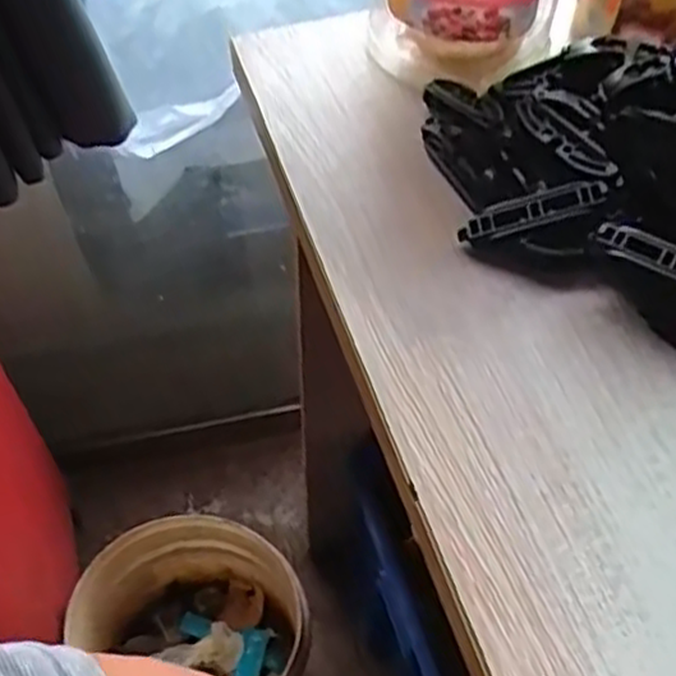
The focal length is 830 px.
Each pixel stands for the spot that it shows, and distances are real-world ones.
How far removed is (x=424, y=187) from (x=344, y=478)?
2.156 feet

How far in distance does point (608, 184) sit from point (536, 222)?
1.76 inches

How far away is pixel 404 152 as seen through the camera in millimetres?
544

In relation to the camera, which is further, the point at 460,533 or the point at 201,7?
the point at 201,7

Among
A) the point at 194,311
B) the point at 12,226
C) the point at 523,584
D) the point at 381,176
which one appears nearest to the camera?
the point at 523,584

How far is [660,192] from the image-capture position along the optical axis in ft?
1.563

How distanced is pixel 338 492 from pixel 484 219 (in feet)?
2.289

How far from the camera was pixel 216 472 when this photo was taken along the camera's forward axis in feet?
4.096

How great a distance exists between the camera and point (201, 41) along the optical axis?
3.675ft

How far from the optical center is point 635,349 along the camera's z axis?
45.2 centimetres

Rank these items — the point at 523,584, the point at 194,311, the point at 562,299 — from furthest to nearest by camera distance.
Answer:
the point at 194,311 > the point at 562,299 > the point at 523,584

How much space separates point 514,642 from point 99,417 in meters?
1.143

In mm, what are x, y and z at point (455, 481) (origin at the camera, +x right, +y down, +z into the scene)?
(58, 71, 400)

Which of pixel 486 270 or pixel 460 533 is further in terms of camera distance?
pixel 486 270

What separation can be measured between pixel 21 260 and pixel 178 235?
0.247 meters

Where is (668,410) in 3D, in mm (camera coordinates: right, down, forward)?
(169, 39, 427)

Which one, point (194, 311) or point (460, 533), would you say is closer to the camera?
point (460, 533)

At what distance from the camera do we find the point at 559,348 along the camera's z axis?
1.496ft

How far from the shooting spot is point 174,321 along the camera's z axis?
52.39 inches

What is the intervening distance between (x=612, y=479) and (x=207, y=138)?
802 mm

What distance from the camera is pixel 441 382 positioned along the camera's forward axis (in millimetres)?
436

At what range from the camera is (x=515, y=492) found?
1.312 feet

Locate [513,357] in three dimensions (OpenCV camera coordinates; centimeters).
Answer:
(9.4, 1.3, 45.3)
